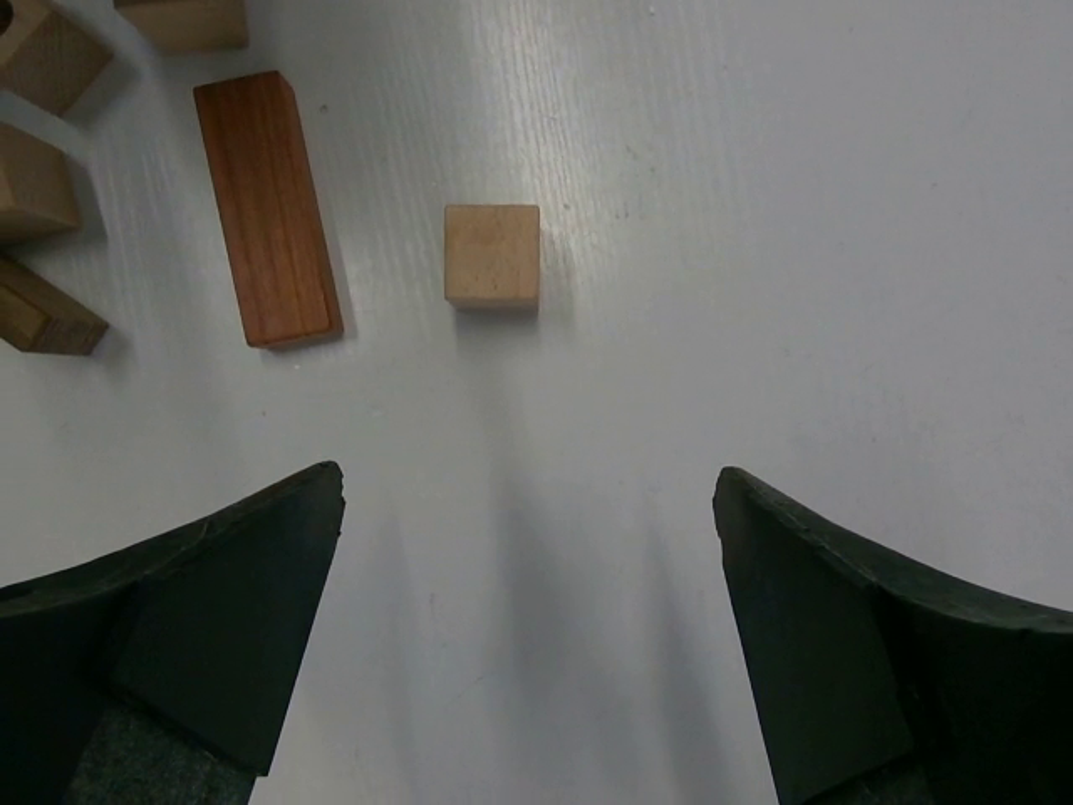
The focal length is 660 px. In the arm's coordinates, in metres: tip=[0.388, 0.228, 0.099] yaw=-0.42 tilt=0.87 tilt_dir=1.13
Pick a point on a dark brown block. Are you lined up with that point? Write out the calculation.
Dark brown block: pixel (252, 124)
Spot straight below the gripper: (531, 449)
Offset right in the image ~ -0.094 m
Offset up in the image ~ 0.109 m
Image right, in the arm's axes = (cos(yaw), sin(yaw)) = (cos(-0.42), sin(-0.42)) = (0.913, -0.408)
Image up, in the arm's axes = (-sin(yaw), cos(yaw)) = (0.408, 0.913)
Move = offset right * image right + offset up * image up = -0.094 * (0.913, -0.408) + 0.109 * (0.408, 0.913) = (-0.041, 0.138) m
Goal = tip + move = (0.388, 0.228) + (-0.041, 0.138) = (0.347, 0.366) m
Length of the move = sqrt((-0.041)**2 + 0.138**2) = 0.144 m
Lined up (within 0.02 m)? 0.144 >= 0.02, so no
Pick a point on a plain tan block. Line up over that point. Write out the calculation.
Plain tan block: pixel (490, 242)
Spot straight below the gripper: (531, 449)
Offset right in the image ~ -0.013 m
Offset up in the image ~ 0.066 m
Image right, in the arm's axes = (cos(yaw), sin(yaw)) = (cos(-0.42), sin(-0.42)) = (0.913, -0.408)
Image up, in the arm's axes = (-sin(yaw), cos(yaw)) = (0.408, 0.913)
Move = offset right * image right + offset up * image up = -0.013 * (0.913, -0.408) + 0.066 * (0.408, 0.913) = (0.015, 0.066) m
Goal = tip + move = (0.388, 0.228) + (0.015, 0.066) = (0.403, 0.294) m
Length of the move = sqrt(0.015**2 + 0.066**2) = 0.068 m
Lined up to begin with (within 0.02 m)? 0.068 >= 0.02, so no
